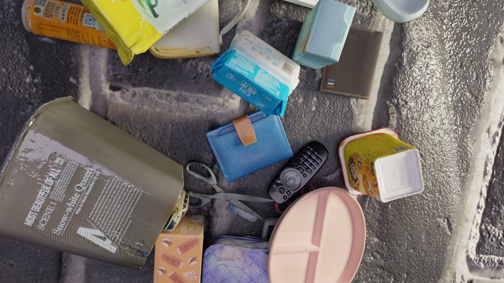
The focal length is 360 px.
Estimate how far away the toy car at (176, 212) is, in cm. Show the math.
Opposite edges: (187, 193), (167, 232)
Actual span across the view ≈ 7.4 cm
Span in pixels = √((187 - 167)² + (232 - 193)²) = 44 px
Depth = focal length × actual span / span in pixels = 360 × 7.4 / 44 = 60.5 cm
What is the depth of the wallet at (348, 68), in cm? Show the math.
Opposite edges: (358, 28), (343, 95)
Actual span across the view ≈ 12.3 cm
Span in pixels = √((358 - 343)² + (95 - 28)²) = 69 px
Depth = focal length × actual span / span in pixels = 360 × 12.3 / 69 = 64.2 cm
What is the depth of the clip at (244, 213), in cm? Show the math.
Opposite edges: (228, 206), (255, 220)
Actual span across the view ≈ 5.7 cm
Span in pixels = √((255 - 228)² + (220 - 206)²) = 30 px
Depth = focal length × actual span / span in pixels = 360 × 5.7 / 30 = 68.4 cm
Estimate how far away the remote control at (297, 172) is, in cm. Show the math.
Opposite edges: (322, 144), (274, 200)
Actual span across the view ≈ 13.5 cm
Span in pixels = √((322 - 274)² + (200 - 144)²) = 74 px
Depth = focal length × actual span / span in pixels = 360 × 13.5 / 74 = 65.7 cm
